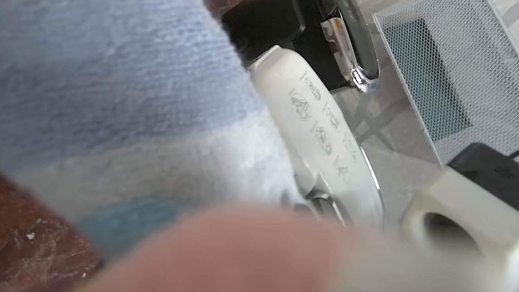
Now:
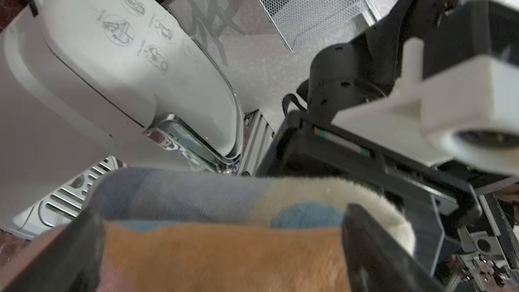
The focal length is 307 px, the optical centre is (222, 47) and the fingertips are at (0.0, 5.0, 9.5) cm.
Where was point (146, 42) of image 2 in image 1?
[318, 123]
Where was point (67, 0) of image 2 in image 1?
[271, 74]
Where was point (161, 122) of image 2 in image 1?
[316, 196]
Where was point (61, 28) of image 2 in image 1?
[265, 93]
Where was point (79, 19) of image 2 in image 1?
[277, 90]
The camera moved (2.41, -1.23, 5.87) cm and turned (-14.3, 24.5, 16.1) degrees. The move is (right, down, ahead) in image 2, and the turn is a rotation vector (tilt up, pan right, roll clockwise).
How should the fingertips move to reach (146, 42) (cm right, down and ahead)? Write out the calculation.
Match in image 1: (318, 123)
Lens distortion: small
Without the rotation = (318, 123) rotated by (14.3, -24.5, -16.1) degrees = (190, 34)
Shift in x = 190 − 146 = 44 px
Pixels from centre = 190 − 222 = -32 px
Depth = (focal length × move right − pixels from centre × move ahead) / shift = (307 × 2.41 − (-32) × 5.87) / 44 = (739.87 − (-187.84)) / 44 = 927.71 / 44 = 21.1 cm
Right of the camera = (x − centre x) × depth / focal length = (146 − 222) × 21.1 / 307 = -5.2 cm
Down from the camera = (y − centre y) × depth / focal length = (42 − 47) × 21.1 / 307 = -0.3 cm
From the fingertips = (right, down, depth) − fingertips = (-5.2, -0.3, 21.1) − (0.0, 5.0, 9.5) = (-5.2, -5.3, 11.6) cm
Between the fingers? no
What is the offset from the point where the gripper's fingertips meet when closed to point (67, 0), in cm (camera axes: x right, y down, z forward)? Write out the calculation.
Match in image 1: (271, 74)
Lens distortion: small
Without the rotation = (271, 74) rotated by (14.3, -24.5, -16.1) degrees = (133, 0)
Shift in x = 133 − 67 = 66 px
Pixels from centre = 133 − 222 = -89 px
Depth = (focal length × move right − pixels from centre × move ahead) / shift = (307 × 2.41 − (-89) × 5.87) / 66 = (739.87 − (-522.43)) / 66 = 1262.3 / 66 = 19.1 cm
Right of the camera ≈ -9.7 cm
Down from the camera ≈ -2.7 cm
From the fingertips = (right, down, depth) − fingertips = (-9.7, -2.7, 19.1) − (0.0, 5.0, 9.5) = (-9.7, -7.7, 9.6) cm
Between the fingers? no
